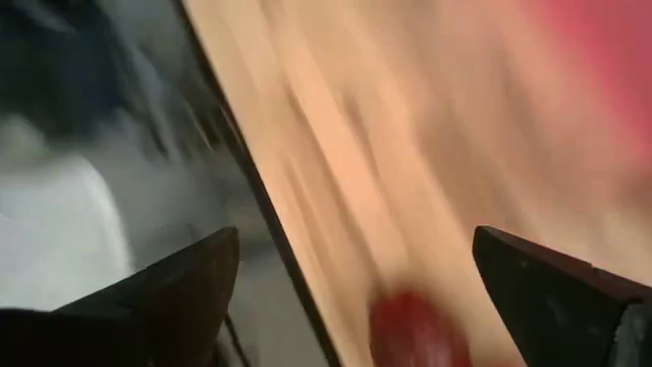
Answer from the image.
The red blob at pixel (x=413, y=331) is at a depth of 30.8 centimeters.
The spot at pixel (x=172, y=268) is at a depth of 7.4 centimeters.
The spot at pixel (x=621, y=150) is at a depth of 20.3 centimeters.
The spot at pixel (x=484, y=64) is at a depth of 23.9 centimeters.
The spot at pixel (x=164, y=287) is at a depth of 6.6 centimeters.
